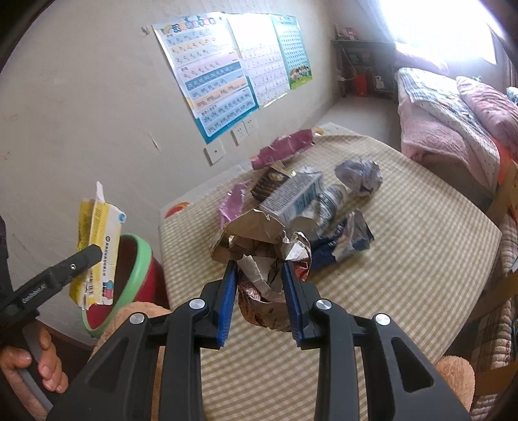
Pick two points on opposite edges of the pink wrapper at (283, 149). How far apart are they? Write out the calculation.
Physical span ≈ 4.7 cm
Opposite edges: (277, 138), (288, 158)
Span in pixels = √((288 − 277)² + (158 − 138)²) = 23 px
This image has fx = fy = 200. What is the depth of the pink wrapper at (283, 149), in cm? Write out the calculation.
Distance = focal length × physical span ÷ span in pixels = 200 × 4.7 ÷ 23 = 40.9 cm
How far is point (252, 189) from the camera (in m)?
0.358
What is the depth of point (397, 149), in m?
1.057
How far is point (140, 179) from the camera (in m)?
0.590
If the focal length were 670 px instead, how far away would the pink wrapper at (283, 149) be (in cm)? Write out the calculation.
Distance = focal length × physical span ÷ span in pixels = 670 × 4.7 ÷ 23 = 136.9 cm
